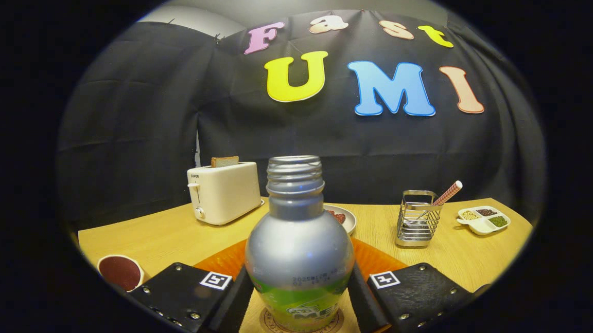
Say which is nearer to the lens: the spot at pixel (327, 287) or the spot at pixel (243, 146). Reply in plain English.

The closer one is the spot at pixel (327, 287).

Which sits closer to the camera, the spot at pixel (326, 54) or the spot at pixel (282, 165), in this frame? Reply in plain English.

Pretty sure it's the spot at pixel (282, 165).

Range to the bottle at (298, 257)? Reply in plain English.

The bottle at (298, 257) sits about 7.1 centimetres away.

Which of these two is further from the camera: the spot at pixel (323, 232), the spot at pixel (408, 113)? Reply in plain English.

the spot at pixel (408, 113)

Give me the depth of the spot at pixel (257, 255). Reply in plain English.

It's 7.8 centimetres away.

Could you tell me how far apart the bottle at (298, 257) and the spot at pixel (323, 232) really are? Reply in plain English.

I get 2.1 centimetres.

